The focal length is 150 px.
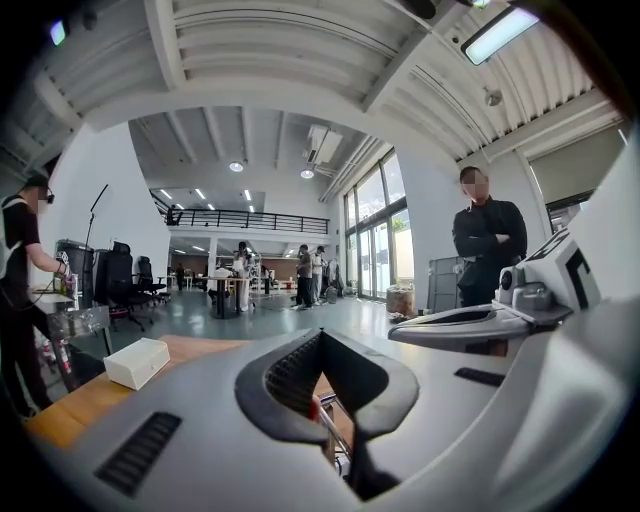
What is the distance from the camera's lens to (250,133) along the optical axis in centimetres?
429.7

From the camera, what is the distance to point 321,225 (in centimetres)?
678.8

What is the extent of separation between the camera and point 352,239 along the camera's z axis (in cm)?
580.6

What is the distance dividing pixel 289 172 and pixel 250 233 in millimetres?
3293

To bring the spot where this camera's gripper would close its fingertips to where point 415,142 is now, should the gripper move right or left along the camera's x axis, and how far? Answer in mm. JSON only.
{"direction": "right", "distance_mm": 1204}

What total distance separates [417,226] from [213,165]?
7655mm

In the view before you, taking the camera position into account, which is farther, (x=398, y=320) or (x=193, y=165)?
(x=193, y=165)

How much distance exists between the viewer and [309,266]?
4.033 metres

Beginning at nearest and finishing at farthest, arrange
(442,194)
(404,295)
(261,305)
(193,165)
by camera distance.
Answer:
(442,194), (404,295), (261,305), (193,165)

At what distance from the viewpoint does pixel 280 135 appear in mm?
4454

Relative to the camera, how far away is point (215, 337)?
1632 millimetres

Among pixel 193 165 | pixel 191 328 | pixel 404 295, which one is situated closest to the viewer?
pixel 191 328

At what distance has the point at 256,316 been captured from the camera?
2756 millimetres

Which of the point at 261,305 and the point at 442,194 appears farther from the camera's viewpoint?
the point at 261,305

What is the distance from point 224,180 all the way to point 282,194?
2581mm

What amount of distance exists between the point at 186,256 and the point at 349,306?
23.027ft

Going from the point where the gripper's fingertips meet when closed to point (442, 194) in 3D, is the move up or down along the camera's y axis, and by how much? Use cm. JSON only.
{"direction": "up", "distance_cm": 109.5}

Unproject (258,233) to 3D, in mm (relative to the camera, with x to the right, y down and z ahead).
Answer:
(-2441, -799, 5781)

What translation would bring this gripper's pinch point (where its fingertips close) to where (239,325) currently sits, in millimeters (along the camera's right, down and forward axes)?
(-1330, 1141, 2083)

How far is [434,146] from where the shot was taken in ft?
5.105

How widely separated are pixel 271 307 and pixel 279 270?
3425 millimetres

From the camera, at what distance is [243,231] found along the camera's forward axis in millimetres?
5565

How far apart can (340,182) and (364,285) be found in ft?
13.597

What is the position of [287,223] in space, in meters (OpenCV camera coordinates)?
(-1.355, -1.268, 6.249)

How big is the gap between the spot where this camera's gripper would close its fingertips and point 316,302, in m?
4.288

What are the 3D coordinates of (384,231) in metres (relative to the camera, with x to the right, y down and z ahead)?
(1.882, -0.637, 4.163)
